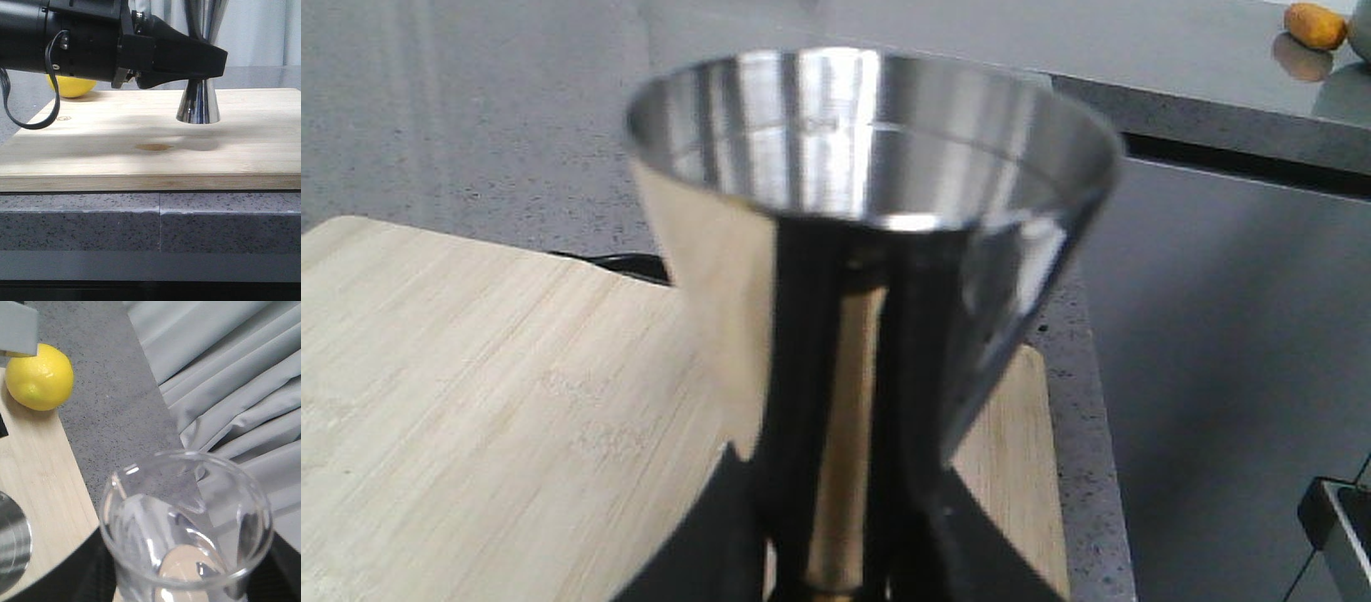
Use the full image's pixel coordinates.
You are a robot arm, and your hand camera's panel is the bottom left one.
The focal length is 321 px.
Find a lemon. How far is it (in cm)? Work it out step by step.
Position in the image: (39, 376)
Edge pixels: (8, 391), (72, 366)
Span in the image = sqrt((72 - 8)^2 + (391 - 366)^2) = 69 px
Physical span: about 6.8 cm
Depth = focal length * physical span / span in the image = 321 * 6.8 / 69 = 31.6 cm
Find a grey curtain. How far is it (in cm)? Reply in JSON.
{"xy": [269, 378], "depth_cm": 59.5}
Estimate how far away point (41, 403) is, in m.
0.330
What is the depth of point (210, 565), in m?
0.130
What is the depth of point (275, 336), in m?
0.600
